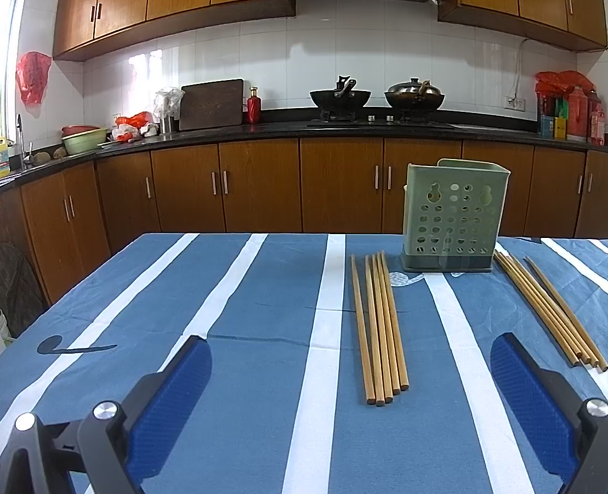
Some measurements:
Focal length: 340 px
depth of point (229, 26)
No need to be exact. 177 cm
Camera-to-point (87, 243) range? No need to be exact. 154 cm
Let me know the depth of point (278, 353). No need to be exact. 30 cm
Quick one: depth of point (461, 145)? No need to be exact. 140 cm
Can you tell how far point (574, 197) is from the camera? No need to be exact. 141 cm
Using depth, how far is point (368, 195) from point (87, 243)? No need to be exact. 149 cm
